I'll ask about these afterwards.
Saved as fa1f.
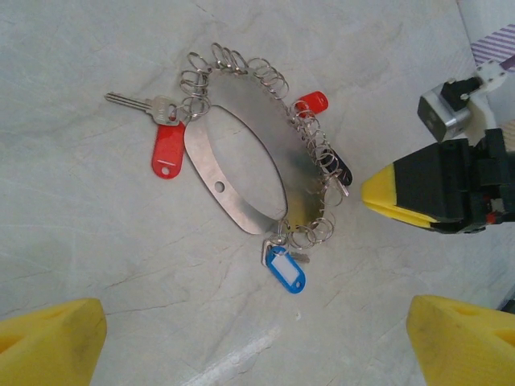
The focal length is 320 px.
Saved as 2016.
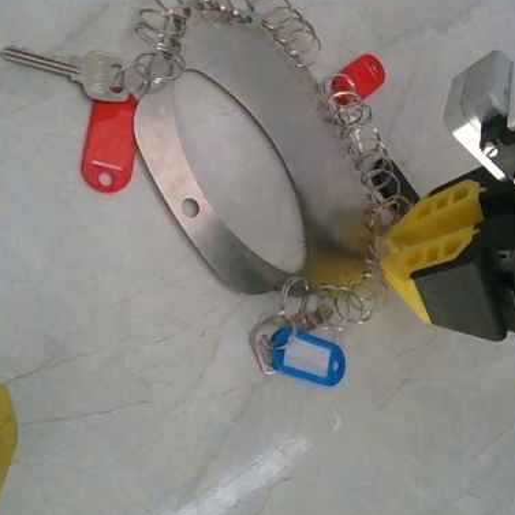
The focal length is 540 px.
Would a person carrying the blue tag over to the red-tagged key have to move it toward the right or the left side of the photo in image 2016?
Left
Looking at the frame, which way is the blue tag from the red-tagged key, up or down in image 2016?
Down
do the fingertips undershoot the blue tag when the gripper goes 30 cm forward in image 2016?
No
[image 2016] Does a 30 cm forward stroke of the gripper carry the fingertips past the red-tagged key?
Yes
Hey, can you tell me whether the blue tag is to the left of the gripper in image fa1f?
No
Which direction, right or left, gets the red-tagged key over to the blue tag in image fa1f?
Right
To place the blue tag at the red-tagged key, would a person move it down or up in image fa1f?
Up
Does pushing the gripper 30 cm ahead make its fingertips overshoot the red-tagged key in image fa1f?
Yes
